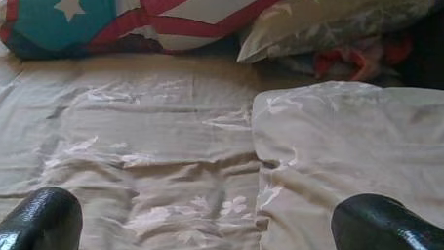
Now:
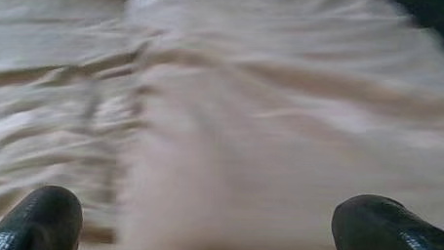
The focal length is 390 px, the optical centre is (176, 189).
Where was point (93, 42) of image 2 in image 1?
[220, 135]
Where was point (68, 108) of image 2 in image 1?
[199, 206]
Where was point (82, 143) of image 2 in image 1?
[210, 245]
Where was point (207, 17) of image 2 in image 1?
[331, 140]
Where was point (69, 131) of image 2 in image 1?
[200, 231]
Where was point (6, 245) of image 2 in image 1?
on the gripper
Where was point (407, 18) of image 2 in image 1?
out of view
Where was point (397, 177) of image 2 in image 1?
out of view
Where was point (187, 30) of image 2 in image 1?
[313, 156]
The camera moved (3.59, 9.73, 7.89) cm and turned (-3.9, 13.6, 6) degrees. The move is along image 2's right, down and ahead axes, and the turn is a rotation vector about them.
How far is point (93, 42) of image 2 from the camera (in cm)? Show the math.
Same point in image 1: (220, 135)
Lens distortion: small
Corrected for the turn = (220, 135) rotated by (3.9, -13.6, -6) degrees = (120, 108)
Disparity in y = 108 - 42 = 66 px
Pixels from centre = 108 - 189 = -81 px
Depth = (focal length * move down - pixels from centre * move ahead) / disparity = (390 * 9.73 - (-81) * 7.89) / 66 = (3794.7 - (-639.09)) / 66 = 4433.79 / 66 = 67.2 cm
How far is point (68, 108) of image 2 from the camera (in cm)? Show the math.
Same point in image 1: (199, 206)
Lens distortion: small
Corrected for the turn = (199, 206) rotated by (3.9, -13.6, -6) degrees = (106, 182)
Disparity in y = 182 - 108 = 74 px
Pixels from centre = 182 - 189 = -7 px
Depth = (focal length * move down - pixels from centre * move ahead) / disparity = (390 * 9.73 - (-7) * 7.89) / 74 = (3794.7 - (-55.23)) / 74 = 3849.93 / 74 = 52.0 cm
